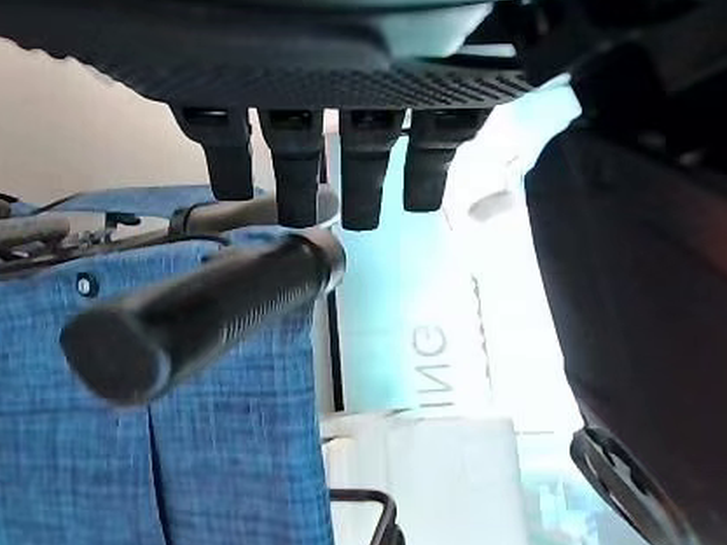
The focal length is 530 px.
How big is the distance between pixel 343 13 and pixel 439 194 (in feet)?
0.33

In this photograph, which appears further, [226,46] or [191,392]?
[191,392]

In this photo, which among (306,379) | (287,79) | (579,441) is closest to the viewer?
(287,79)

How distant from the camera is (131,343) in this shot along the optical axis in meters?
0.12

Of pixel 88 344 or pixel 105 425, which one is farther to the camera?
pixel 105 425

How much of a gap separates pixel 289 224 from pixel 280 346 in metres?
0.13

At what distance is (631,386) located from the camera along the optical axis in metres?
0.08

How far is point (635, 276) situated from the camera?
70mm

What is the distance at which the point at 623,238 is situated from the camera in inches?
2.76

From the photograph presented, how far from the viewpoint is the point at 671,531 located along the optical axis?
8.1 cm

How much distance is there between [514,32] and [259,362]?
0.24 m

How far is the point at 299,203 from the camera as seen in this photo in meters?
0.15

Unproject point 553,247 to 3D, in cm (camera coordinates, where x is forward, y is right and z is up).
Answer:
(8.3, 2.9, 0.4)

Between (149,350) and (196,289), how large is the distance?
27mm

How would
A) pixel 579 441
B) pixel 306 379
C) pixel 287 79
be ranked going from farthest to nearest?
1. pixel 306 379
2. pixel 579 441
3. pixel 287 79

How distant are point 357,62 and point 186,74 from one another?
24 millimetres

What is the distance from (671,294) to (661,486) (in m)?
0.03

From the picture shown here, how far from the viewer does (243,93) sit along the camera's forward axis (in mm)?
81

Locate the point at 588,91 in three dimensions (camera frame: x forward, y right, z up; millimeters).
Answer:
(72, 29, 24)

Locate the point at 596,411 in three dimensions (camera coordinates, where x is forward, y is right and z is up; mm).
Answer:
(88, 38, -22)

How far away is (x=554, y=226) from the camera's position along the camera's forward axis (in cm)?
8.1

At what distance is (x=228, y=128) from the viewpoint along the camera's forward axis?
0.394 ft

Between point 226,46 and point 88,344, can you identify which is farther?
point 88,344
